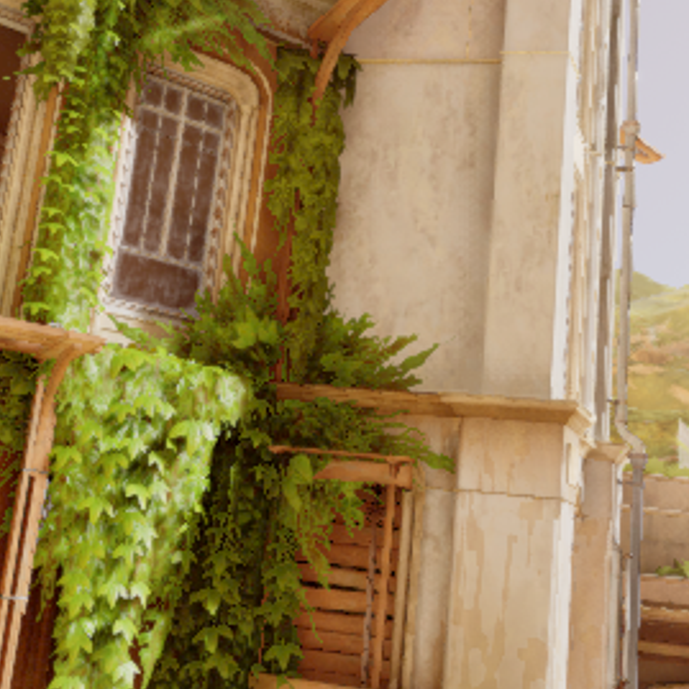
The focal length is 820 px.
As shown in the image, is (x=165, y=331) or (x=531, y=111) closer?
(x=165, y=331)

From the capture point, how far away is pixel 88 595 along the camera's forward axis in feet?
23.1

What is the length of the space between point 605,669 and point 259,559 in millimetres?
4691

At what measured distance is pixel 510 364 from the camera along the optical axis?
8.38m

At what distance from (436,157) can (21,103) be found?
14.3ft

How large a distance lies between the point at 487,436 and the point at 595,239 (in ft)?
13.5

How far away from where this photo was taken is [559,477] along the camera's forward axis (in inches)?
312

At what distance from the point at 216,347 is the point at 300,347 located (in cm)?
91

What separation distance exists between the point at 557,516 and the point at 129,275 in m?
9.20

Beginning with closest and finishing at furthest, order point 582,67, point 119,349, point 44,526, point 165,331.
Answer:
point 44,526 → point 119,349 → point 165,331 → point 582,67

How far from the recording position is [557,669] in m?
7.68

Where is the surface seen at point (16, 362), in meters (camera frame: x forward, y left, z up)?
(7.22, 2.96, -0.17)

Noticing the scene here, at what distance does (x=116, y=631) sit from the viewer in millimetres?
7007

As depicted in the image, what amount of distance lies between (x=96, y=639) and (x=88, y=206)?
4024 millimetres

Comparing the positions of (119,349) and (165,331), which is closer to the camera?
(119,349)

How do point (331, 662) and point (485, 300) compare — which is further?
point (485, 300)

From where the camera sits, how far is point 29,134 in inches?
309

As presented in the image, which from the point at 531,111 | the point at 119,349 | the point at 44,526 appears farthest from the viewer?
the point at 531,111

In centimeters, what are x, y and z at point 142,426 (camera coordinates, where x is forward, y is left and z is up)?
(759, 192, -78)

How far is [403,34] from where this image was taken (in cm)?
963

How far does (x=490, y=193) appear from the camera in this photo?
902cm

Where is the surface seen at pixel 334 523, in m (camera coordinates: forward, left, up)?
(8.35, 0.12, -1.86)

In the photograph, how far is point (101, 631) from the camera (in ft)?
23.3
